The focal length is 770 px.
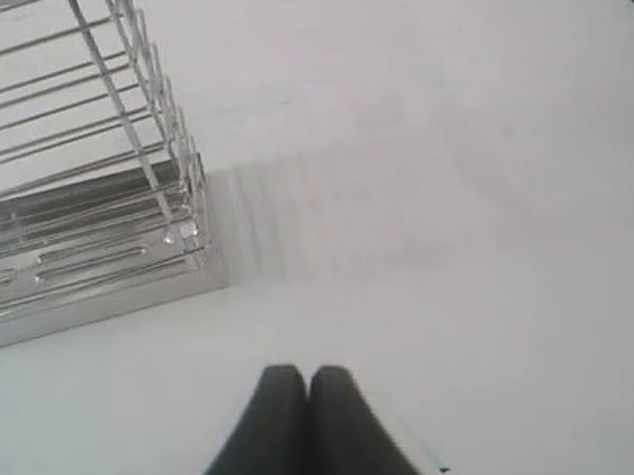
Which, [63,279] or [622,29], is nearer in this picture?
[63,279]

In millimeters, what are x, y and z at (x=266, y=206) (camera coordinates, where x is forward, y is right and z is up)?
(425, -28, 17)

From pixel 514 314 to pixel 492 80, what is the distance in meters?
0.201

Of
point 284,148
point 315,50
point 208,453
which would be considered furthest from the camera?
point 315,50

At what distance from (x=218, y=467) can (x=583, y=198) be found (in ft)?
1.119

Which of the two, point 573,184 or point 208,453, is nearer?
point 208,453

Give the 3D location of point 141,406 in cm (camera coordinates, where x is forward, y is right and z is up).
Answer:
(32.9, -7.5, -7.2)

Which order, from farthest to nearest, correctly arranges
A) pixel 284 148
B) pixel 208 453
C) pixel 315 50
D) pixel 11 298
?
1. pixel 315 50
2. pixel 284 148
3. pixel 11 298
4. pixel 208 453

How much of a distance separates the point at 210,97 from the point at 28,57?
7.42 inches

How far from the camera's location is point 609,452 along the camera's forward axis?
0.286m

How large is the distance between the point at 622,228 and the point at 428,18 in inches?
10.34

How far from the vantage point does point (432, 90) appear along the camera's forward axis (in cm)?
49.2

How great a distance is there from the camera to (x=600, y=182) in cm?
40.0

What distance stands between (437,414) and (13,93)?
0.421 m

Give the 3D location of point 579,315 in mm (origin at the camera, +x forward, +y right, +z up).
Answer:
(336, 112, -33)

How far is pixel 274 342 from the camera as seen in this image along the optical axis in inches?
13.68

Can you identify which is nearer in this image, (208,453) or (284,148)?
(208,453)

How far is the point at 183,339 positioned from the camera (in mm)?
357

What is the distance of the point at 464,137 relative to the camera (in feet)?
1.471

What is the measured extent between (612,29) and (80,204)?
1.189ft

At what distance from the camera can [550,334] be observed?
330 mm

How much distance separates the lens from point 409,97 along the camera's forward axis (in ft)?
1.608

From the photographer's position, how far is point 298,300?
36.6cm
